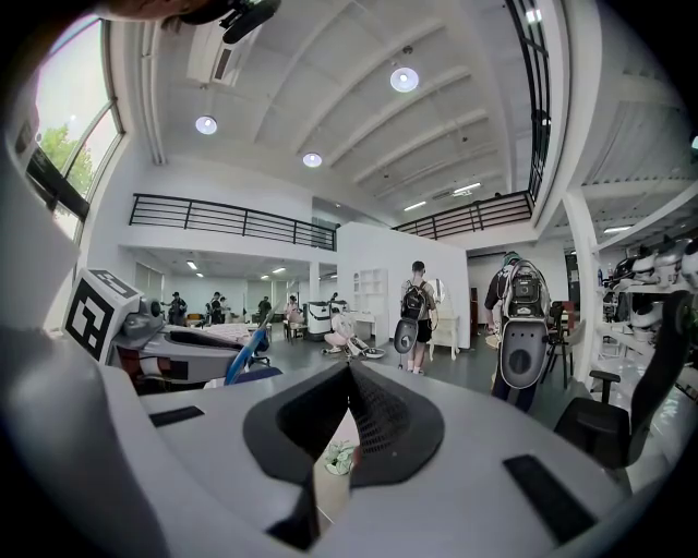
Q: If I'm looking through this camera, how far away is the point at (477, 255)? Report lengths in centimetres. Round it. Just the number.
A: 433
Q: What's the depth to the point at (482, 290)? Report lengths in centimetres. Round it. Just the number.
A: 420
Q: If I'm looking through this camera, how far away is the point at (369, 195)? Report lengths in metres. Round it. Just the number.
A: 7.14
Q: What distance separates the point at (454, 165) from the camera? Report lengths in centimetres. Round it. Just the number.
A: 488
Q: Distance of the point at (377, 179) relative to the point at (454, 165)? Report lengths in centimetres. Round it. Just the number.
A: 309
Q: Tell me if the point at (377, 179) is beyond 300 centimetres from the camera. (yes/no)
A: yes
